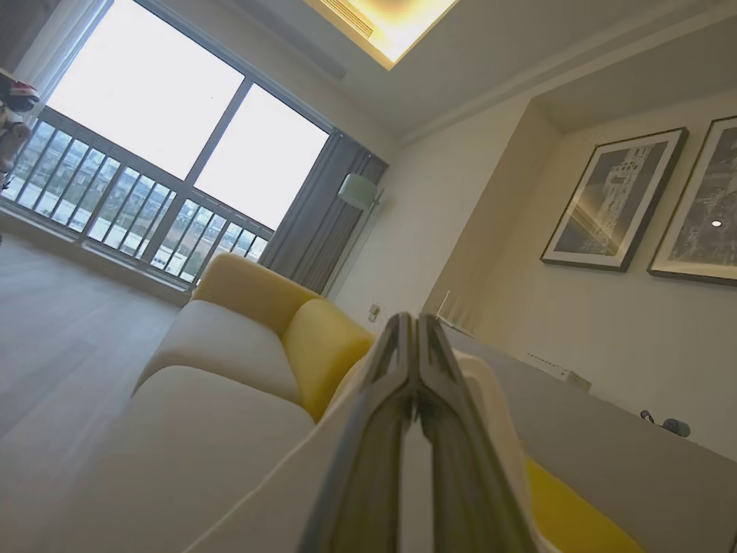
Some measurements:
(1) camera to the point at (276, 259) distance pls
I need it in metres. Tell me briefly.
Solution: About 3.21 meters from the camera.
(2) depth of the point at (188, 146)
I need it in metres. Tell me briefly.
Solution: Approximately 3.06 meters.
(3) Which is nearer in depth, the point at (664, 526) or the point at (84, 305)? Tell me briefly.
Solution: Looks like the point at (664, 526).
